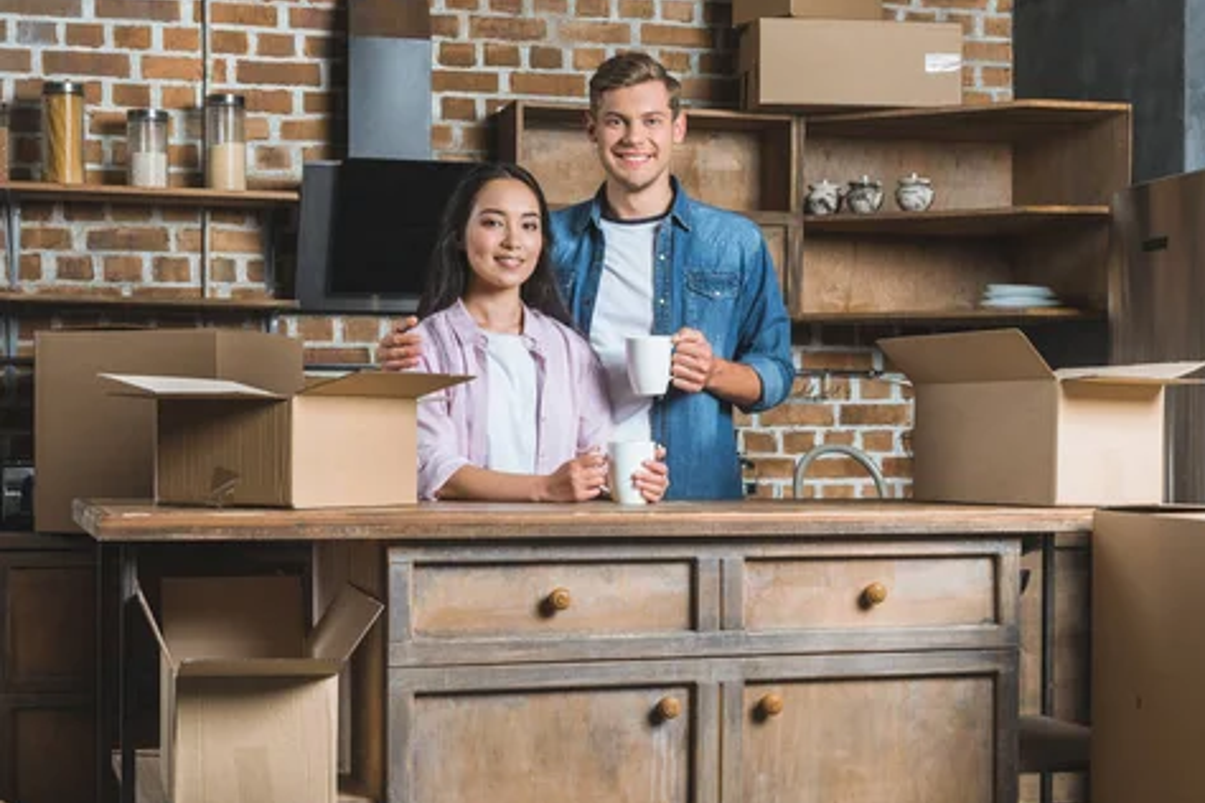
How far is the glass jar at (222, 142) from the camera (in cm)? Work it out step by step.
Endpoints: (224, 92), (226, 191)
Real span ≈ 24.9 cm
Span in pixels = √((226 - 224)² + (191 - 92)²) = 99 px
Focal length ≈ 1960 px
Depth = focal length × real span / span in pixels = 1960 × 24.9 / 99 = 493.0 cm
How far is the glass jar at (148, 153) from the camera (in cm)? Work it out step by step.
Endpoints: (148, 108), (148, 188)
Real span ≈ 20.1 cm
Span in pixels = 188 - 108 = 80 px
Depth = focal length × real span / span in pixels = 1960 × 20.1 / 80 = 492.4 cm
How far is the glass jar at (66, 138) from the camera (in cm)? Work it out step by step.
Endpoints: (64, 80), (63, 184)
Real span ≈ 25.9 cm
Span in pixels = √((64 - 63)² + (184 - 80)²) = 104 px
Depth = focal length × real span / span in pixels = 1960 × 25.9 / 104 = 488.1 cm
